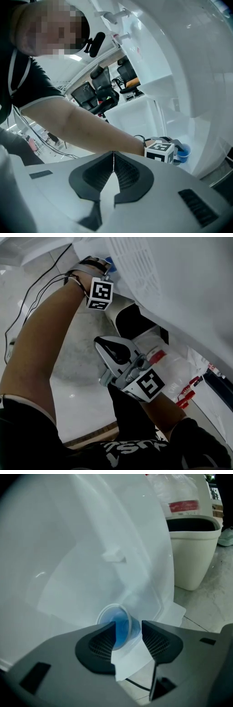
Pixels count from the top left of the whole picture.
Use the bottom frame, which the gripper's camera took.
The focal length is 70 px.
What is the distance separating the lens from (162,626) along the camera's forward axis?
5.7 cm

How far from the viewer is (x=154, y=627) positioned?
6.0 cm

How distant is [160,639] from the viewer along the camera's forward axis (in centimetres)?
5.1

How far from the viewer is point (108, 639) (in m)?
0.08
